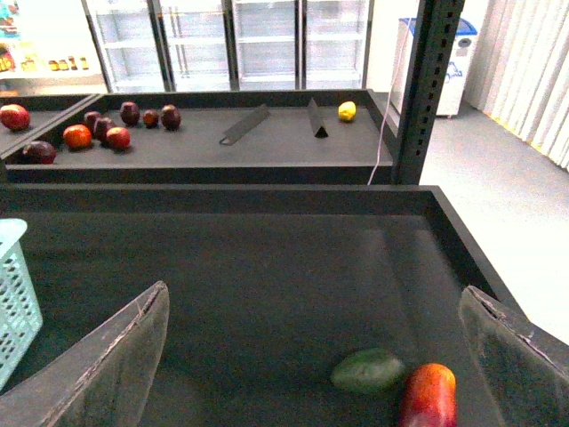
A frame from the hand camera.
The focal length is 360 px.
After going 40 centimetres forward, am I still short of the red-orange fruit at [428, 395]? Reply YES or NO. NO
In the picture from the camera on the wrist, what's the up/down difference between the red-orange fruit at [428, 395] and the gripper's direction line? To line the gripper up with the red-orange fruit at [428, 395] in its own frame, it must move 33 centimetres down.
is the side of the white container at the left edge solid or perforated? perforated
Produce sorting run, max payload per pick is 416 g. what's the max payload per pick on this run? 416 g
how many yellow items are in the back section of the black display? one
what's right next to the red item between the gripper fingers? a dark green oval item
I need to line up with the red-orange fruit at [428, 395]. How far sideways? The lateral move that lines the hand up with the red-orange fruit at [428, 395] is 16 centimetres to the right.
